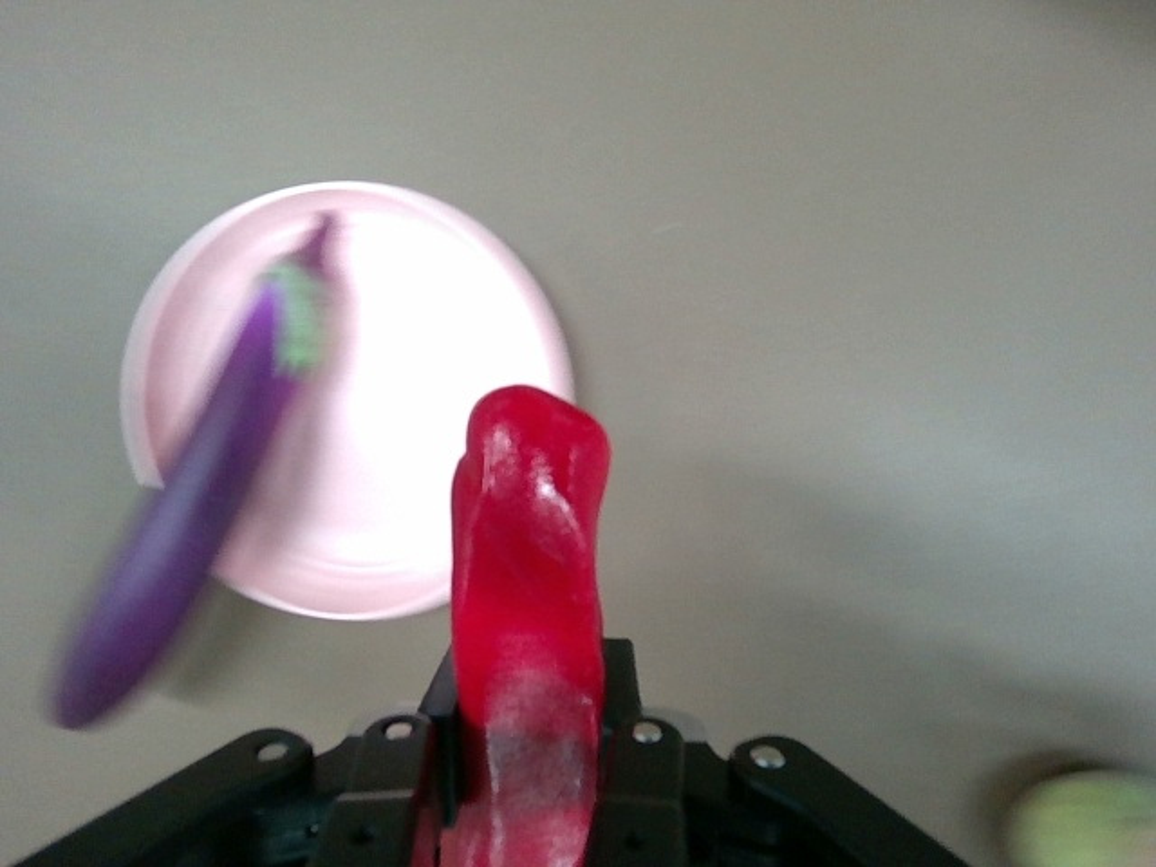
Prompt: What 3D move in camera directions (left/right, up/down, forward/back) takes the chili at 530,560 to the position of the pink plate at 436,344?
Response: 6.0 cm left, 6.6 cm up and 20.9 cm forward

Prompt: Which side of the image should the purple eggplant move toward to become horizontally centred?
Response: right

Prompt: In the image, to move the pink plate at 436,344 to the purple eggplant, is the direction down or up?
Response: down

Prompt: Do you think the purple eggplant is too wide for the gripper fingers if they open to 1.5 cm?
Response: yes

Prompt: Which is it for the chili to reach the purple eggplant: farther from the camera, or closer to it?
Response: farther

